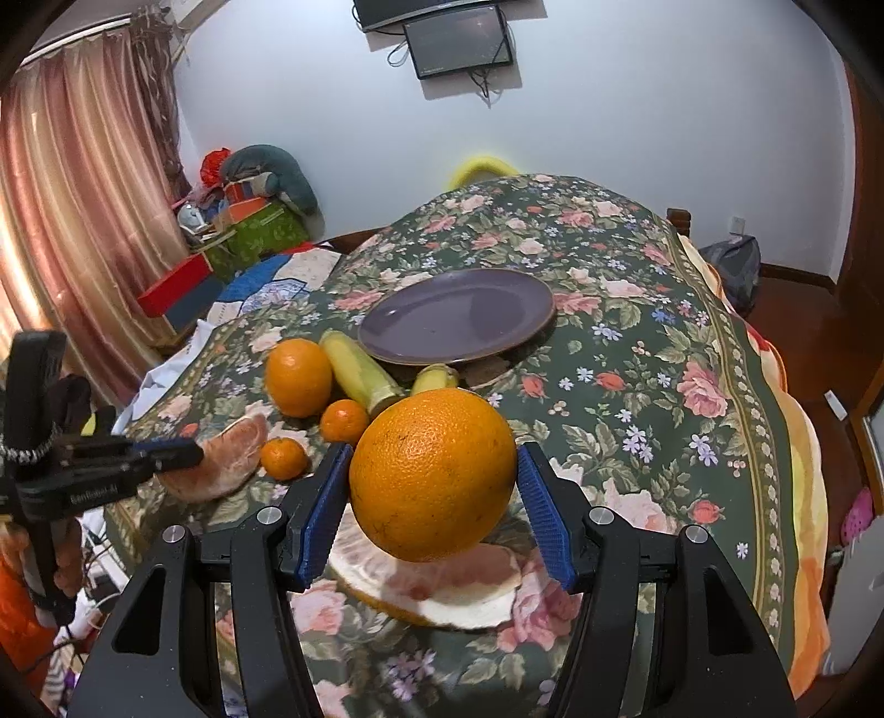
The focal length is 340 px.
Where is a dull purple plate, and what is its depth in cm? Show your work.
Pixel: (464, 315)
Opposite edges: (358, 335), (552, 298)
Size in the image = sqrt((552 - 358)^2 + (335 - 298)^2) = 197 px
Physical size ≈ 19.1 cm
Depth = focal length * physical size / size in the image = 340 * 19.1 / 197 = 33.0 cm
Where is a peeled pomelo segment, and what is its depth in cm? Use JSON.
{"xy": [468, 592], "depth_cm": 13.0}
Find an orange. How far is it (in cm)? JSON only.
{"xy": [434, 464], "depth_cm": 9.2}
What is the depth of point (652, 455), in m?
0.186
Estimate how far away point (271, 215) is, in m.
1.456
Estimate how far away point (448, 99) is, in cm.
111.1
